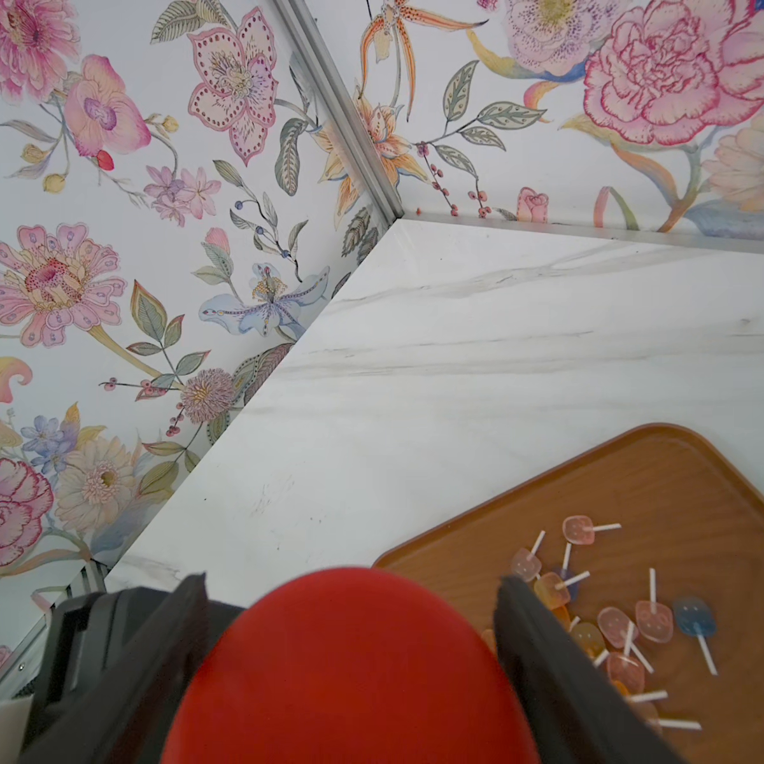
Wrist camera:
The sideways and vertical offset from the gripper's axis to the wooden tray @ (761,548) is 27 cm to the right and 14 cm down.
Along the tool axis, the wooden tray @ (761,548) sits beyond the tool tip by 14 cm.
